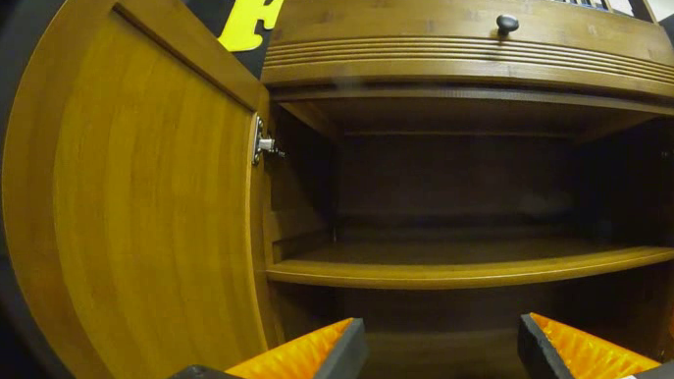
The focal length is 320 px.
Q: Say the depth of the wooden shoe cabinet at (468, 55). Use cm. Return JSON.
A: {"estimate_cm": 29.0}
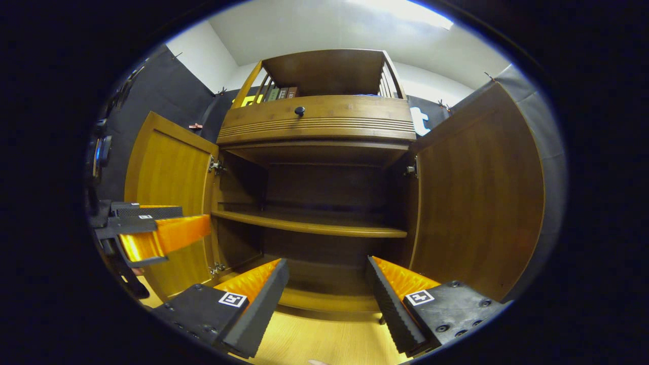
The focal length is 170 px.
Q: Say the depth of the dark knob at (299, 109). Use cm. Return JSON.
A: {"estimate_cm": 36.7}
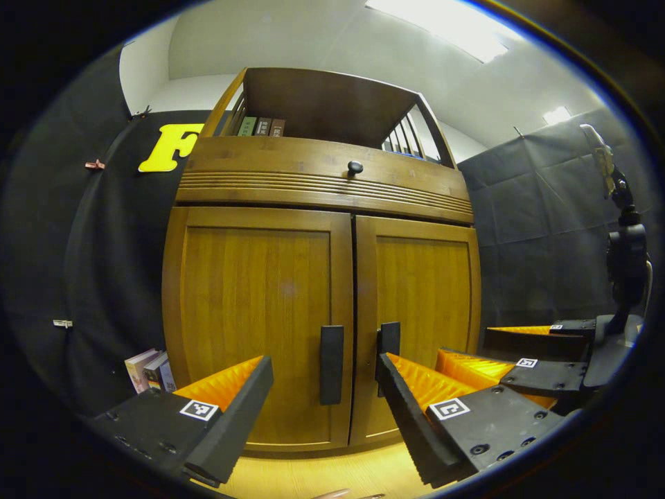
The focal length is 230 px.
Q: Say the depth of the point at (488, 265). Use cm. Return JSON.
A: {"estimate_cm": 95.3}
